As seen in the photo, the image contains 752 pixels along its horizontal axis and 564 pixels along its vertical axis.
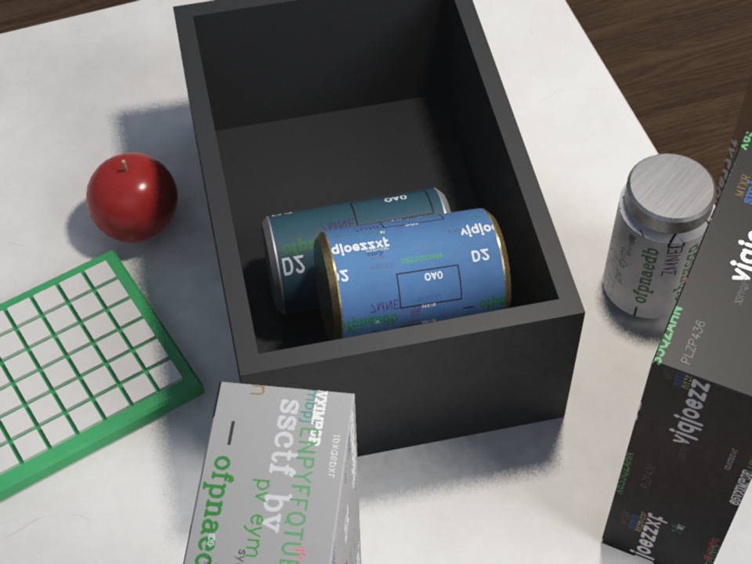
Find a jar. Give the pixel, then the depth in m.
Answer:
(657, 233), 0.875 m

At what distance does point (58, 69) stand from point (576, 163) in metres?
0.403

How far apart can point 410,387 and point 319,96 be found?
29.3 cm

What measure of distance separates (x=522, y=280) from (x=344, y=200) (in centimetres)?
16.6

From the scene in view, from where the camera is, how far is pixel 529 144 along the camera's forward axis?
104.1 centimetres

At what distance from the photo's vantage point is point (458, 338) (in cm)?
80.3

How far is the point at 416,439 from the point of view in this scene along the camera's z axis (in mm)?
890

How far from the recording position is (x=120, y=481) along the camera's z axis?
883 millimetres

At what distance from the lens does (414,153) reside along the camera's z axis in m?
1.033

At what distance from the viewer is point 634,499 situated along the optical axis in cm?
79.8

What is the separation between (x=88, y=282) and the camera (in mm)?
955

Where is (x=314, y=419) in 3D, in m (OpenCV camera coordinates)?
(-0.026, 0.058, 0.596)

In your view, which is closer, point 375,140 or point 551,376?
point 551,376

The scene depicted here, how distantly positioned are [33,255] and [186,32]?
191 mm

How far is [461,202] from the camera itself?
1006 millimetres

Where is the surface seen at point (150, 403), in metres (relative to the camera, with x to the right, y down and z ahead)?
(-0.144, 0.078, 0.899)

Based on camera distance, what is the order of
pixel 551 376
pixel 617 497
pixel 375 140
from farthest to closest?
pixel 375 140 > pixel 551 376 > pixel 617 497

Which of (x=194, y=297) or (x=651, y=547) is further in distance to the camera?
(x=194, y=297)
